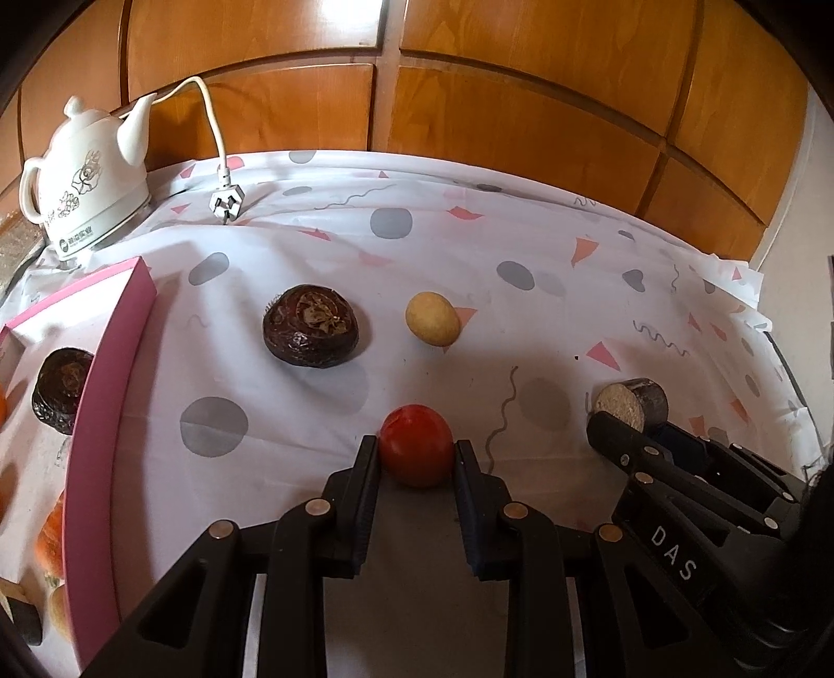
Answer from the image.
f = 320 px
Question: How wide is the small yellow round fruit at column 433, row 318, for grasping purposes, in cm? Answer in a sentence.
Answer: The breadth of the small yellow round fruit at column 433, row 318 is about 3.1 centimeters.

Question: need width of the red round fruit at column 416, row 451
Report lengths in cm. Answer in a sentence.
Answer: From the image, the width of the red round fruit at column 416, row 451 is estimated at 2.6 centimeters.

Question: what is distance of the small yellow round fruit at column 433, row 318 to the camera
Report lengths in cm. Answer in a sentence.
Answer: Relative to the camera, the small yellow round fruit at column 433, row 318 sits at a depth of 15.4 centimeters.

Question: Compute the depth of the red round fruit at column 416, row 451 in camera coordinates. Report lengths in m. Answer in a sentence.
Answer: Along the camera's viewing axis, the red round fruit at column 416, row 451 is 0.104 meters out.

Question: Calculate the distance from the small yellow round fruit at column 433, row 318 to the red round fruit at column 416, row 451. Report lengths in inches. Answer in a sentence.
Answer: A string stretched from the small yellow round fruit at column 433, row 318 to the red round fruit at column 416, row 451 would measure 2.8 inches.

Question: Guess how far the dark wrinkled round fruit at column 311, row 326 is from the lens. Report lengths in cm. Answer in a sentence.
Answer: The camera is separated from the dark wrinkled round fruit at column 311, row 326 by 13.2 centimeters.

